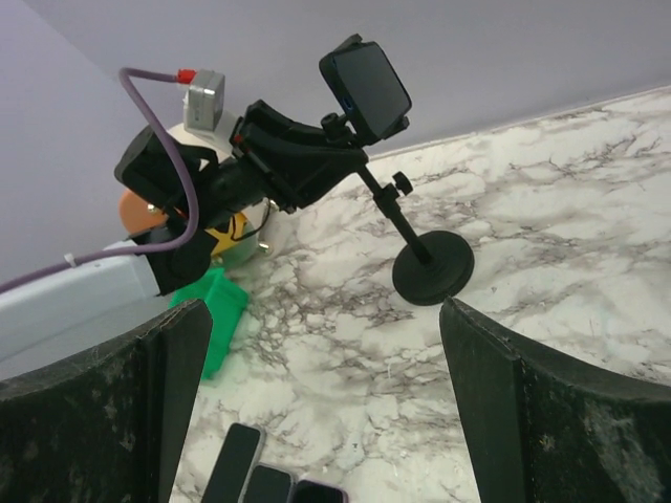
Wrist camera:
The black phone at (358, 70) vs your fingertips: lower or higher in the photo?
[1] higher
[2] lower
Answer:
1
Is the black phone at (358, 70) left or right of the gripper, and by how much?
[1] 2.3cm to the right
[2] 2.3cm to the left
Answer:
1
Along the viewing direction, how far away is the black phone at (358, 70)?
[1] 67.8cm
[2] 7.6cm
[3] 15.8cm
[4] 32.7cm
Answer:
4
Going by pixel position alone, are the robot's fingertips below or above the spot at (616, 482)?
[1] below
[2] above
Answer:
2
